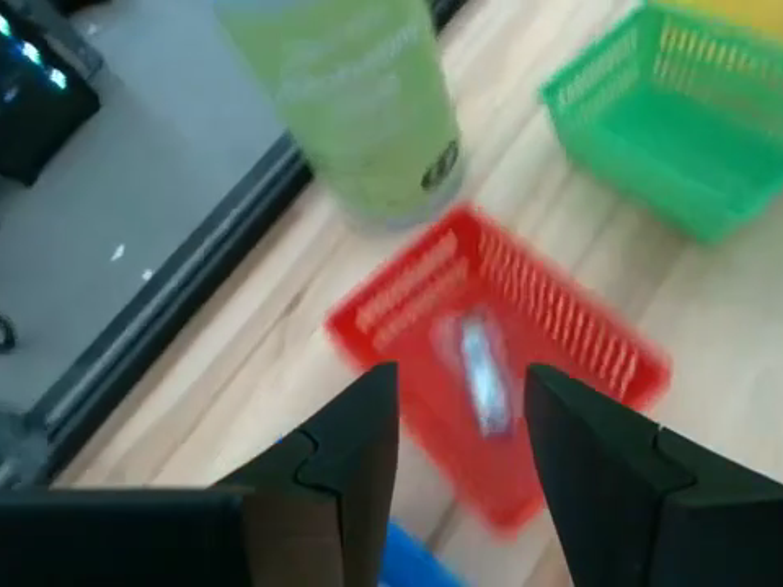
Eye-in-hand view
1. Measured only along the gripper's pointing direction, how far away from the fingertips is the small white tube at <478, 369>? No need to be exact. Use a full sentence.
Along where the gripper points, the separation between its tips and the small white tube at <478, 369> is 184 mm.
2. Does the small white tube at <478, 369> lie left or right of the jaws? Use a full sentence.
With respect to the fingers, the small white tube at <478, 369> is located on the right.
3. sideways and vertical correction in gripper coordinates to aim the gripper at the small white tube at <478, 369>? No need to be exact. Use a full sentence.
The in-plane displacement from the gripper axis to the small white tube at <478, 369> amounts to 26 mm to the right and 91 mm down.
